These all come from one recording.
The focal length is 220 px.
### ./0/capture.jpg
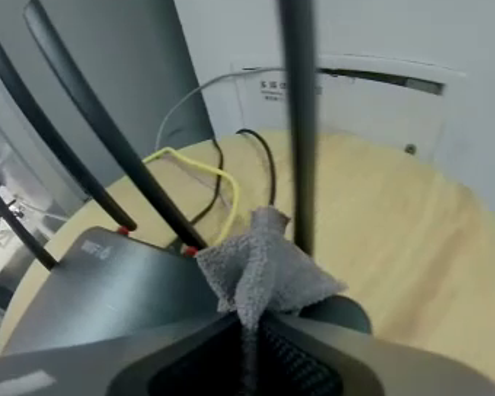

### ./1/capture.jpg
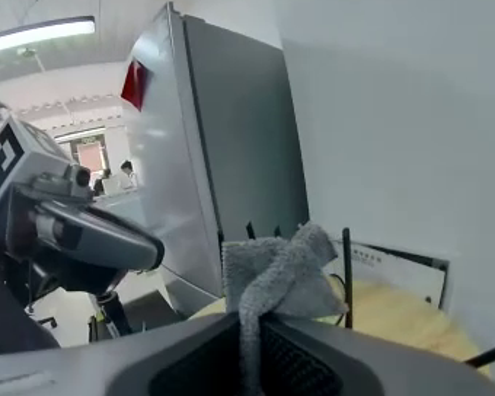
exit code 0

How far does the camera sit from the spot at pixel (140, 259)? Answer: ~6.1 inches.
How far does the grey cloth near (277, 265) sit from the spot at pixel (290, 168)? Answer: ~30.3 inches.
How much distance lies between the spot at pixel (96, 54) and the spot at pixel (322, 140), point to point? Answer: ~128.7 inches.
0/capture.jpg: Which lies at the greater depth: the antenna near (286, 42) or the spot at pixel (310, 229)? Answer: The spot at pixel (310, 229).
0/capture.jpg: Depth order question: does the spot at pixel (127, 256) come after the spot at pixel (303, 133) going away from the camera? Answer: Yes.
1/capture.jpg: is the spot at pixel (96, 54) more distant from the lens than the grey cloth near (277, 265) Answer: Yes.
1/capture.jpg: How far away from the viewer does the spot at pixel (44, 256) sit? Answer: ~5.9 inches.
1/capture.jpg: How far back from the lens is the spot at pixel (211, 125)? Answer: ~22.8 inches.
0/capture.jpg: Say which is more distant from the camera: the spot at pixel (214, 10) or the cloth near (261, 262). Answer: The spot at pixel (214, 10).
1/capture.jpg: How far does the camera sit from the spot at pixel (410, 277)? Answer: ~16.0 inches.
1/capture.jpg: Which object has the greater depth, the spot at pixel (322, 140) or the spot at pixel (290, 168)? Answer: The spot at pixel (290, 168).
